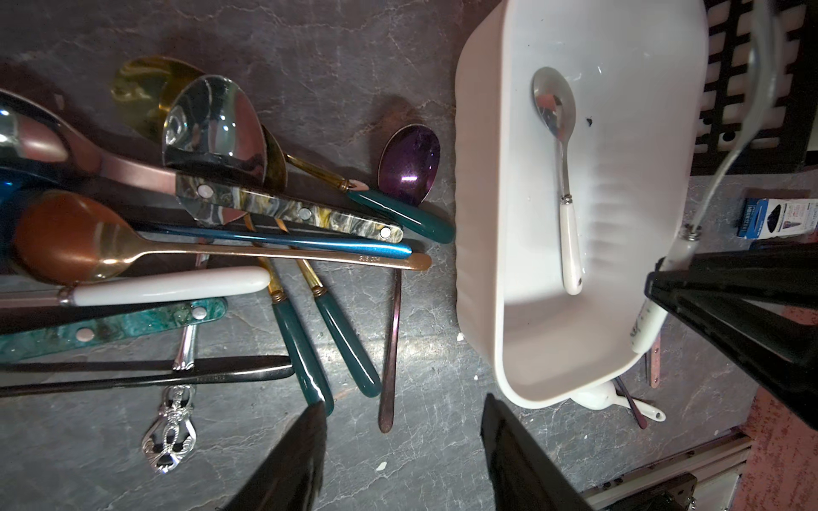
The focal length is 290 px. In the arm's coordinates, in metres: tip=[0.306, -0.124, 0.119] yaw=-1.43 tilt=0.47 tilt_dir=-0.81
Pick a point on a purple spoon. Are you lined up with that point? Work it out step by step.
Purple spoon: pixel (410, 158)
Going straight down, the gripper lands at: (345, 302)
Gap right in the image ≈ 0.036 m
Gap up in the image ≈ 0.086 m
Image right, in the arm's axes = (cos(yaw), sin(yaw)) = (cos(-1.43), sin(-1.43)) = (0.140, -0.990)
Image up, in the arm's axes = (-sin(yaw), cos(yaw)) = (0.990, 0.140)
Move = gap right × image right + gap up × image up = 0.036 × (0.140, -0.990) + 0.086 × (0.990, 0.140) = (0.090, -0.024) m
New position = tip + move = (0.306, -0.124) + (0.090, -0.024) = (0.396, -0.148) m
Distance to move = √(0.090² + (-0.024)²) = 0.093 m
Lined up (within 0.02 m)? 0.093 ≥ 0.02, so no
